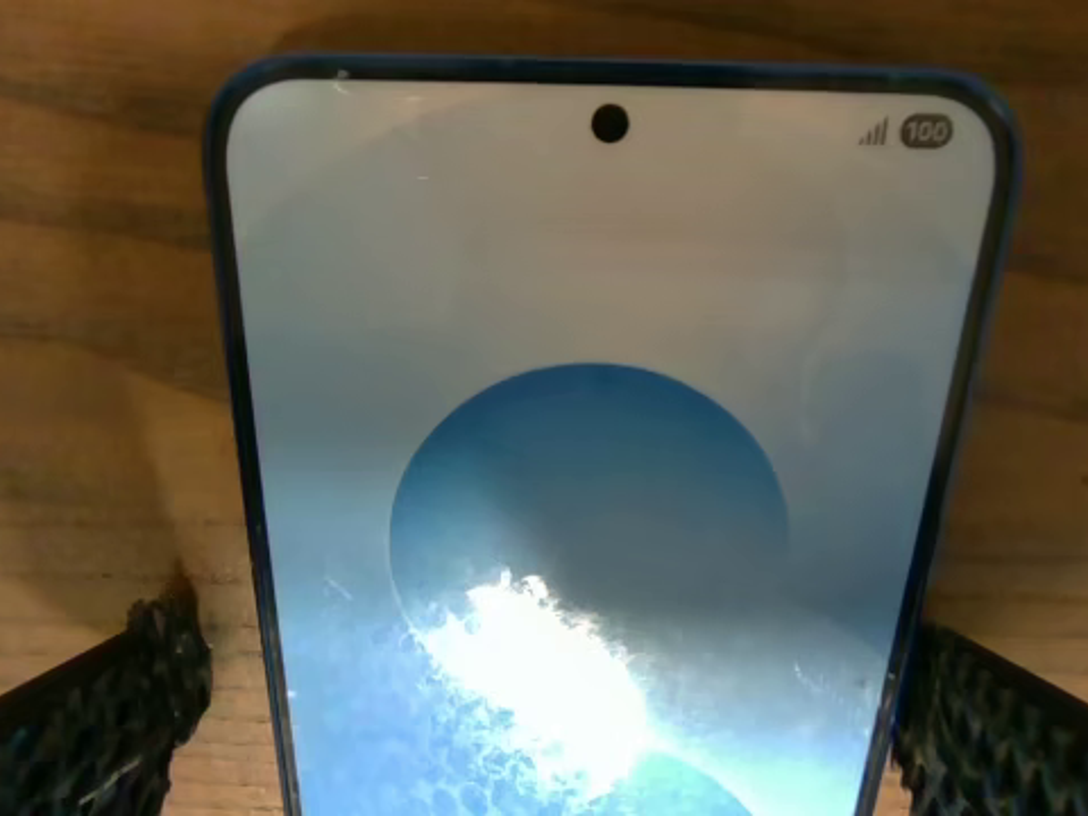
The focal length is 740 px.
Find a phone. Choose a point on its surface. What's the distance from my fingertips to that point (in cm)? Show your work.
Where the fingertips would meet: pixel (535, 669), depth: about 9.5 cm
Phone: pixel (610, 279), depth: about 6.7 cm
Forward = object depth - fingertip depth = 6.7 - 9.5 = -2.8 cm
Right of the fingertips: about 0.7 cm
Down from the fingertips: about -4.5 cm
Straight-line distance = sqrt(forward^2 + right^2 + down^2) = sqrt((-2.8)^2 + 0.7^2 + (-4.5)^2) = 5.3 cm
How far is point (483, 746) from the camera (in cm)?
8.7
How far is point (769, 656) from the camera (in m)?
0.082
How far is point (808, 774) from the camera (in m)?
0.089
